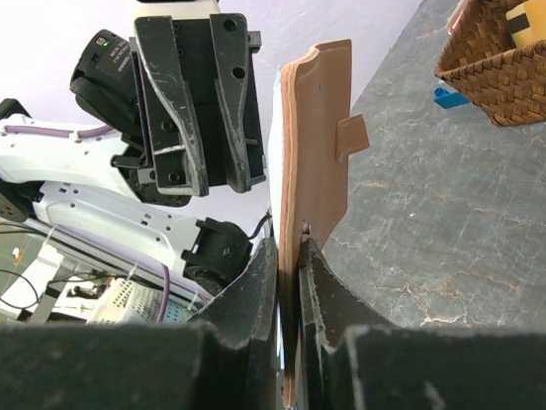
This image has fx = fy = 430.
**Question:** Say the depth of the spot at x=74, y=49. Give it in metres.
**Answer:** About 0.734 metres from the camera.

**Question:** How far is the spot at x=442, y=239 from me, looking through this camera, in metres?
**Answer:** 0.367 metres, roughly.

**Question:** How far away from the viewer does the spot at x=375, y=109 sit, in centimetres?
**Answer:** It's 65.1 centimetres away.

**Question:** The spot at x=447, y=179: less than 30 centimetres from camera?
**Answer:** No

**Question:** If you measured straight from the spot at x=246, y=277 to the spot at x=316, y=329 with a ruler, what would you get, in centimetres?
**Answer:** Roughly 3.5 centimetres in a straight line.

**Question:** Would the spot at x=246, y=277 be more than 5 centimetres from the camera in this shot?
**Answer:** Yes

